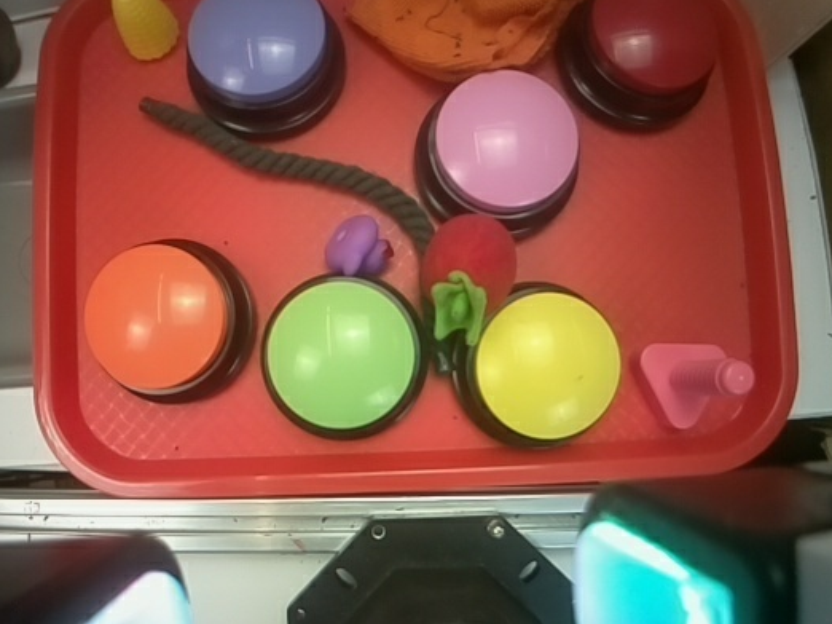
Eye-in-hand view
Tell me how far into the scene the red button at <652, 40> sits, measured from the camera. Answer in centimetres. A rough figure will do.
25 cm
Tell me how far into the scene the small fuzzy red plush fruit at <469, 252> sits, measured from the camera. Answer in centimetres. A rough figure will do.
23 cm
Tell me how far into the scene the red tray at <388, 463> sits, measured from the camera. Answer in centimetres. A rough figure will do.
28 cm
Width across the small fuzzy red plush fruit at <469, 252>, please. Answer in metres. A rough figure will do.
0.04 m
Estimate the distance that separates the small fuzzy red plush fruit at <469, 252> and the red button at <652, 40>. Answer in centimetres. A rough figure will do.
15 cm
